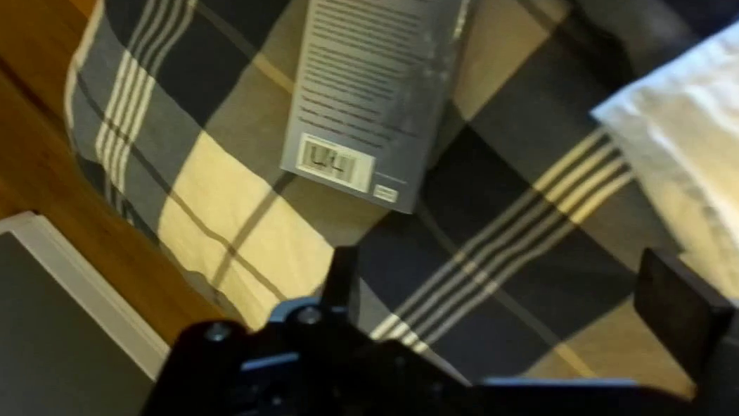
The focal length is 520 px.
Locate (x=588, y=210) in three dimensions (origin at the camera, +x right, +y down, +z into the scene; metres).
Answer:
(0.144, 0.001, 0.332)

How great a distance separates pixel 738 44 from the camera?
185 mm

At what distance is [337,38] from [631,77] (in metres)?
0.19

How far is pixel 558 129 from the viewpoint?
0.32 metres

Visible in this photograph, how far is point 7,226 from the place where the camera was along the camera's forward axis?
171.5cm

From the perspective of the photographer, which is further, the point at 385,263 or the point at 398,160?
the point at 385,263

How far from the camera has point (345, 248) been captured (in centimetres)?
15.3

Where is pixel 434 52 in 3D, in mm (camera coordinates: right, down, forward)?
(42, -100, 330)

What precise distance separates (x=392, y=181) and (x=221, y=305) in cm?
27.2

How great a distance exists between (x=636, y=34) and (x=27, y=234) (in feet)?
6.38

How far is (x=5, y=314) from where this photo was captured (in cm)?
155.9

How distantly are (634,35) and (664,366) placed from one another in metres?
0.24

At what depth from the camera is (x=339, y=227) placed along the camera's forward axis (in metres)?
0.42

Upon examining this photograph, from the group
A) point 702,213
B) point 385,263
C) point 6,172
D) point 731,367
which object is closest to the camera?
point 731,367

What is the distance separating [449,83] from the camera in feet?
1.11

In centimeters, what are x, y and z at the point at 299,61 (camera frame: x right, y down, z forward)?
(-4.9, -10.2, 36.5)

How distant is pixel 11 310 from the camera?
1.58 m

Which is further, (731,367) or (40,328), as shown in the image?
(40,328)

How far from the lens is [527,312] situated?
374mm

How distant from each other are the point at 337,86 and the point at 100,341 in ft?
5.29

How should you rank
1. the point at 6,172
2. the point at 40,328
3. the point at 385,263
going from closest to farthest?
1. the point at 385,263
2. the point at 40,328
3. the point at 6,172

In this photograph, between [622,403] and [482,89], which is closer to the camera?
[622,403]

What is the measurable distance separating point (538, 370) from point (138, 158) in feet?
1.31
